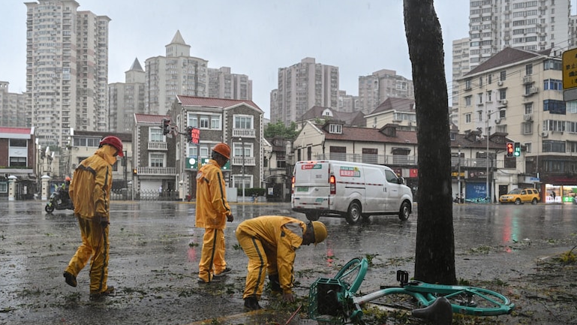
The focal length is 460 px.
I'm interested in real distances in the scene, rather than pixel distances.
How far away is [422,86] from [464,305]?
7.78ft

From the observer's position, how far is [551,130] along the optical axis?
2364 inches

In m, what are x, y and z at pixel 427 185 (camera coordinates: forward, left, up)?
(5.19, -1.55, -0.26)

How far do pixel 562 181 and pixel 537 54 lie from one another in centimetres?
1679

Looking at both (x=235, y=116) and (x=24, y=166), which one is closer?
(x=235, y=116)

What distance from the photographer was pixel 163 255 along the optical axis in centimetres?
839

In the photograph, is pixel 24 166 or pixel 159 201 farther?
pixel 24 166

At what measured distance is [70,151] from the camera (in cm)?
6288

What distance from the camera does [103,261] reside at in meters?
5.24

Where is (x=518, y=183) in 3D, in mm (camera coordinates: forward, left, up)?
(56622, -28119, -2566)

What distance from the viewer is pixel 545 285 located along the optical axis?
587 cm

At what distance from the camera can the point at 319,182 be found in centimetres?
1536

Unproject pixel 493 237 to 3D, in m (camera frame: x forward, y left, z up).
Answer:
(12.12, -5.35, -1.96)

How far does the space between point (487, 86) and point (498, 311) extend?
7178 centimetres

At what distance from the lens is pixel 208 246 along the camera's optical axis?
603 centimetres

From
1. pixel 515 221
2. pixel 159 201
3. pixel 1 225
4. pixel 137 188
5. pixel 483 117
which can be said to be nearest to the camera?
pixel 1 225

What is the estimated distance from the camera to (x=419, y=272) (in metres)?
5.31

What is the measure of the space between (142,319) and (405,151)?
51.1 meters

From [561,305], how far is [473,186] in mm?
52915

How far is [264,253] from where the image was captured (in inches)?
189

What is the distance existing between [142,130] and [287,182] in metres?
18.0

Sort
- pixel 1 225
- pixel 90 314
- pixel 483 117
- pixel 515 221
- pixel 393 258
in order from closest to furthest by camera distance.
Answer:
pixel 90 314
pixel 393 258
pixel 1 225
pixel 515 221
pixel 483 117

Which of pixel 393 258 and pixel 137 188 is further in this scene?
pixel 137 188
